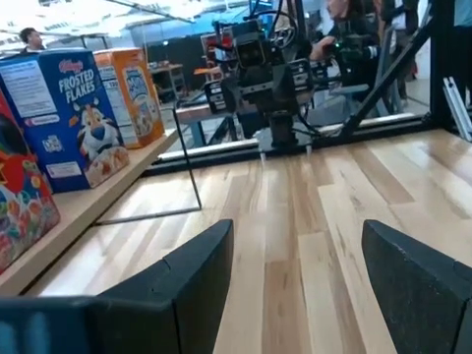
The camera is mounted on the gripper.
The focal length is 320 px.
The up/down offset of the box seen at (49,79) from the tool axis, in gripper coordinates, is 44 mm up.
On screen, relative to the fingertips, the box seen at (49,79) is higher.
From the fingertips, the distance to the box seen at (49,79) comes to 267 mm.
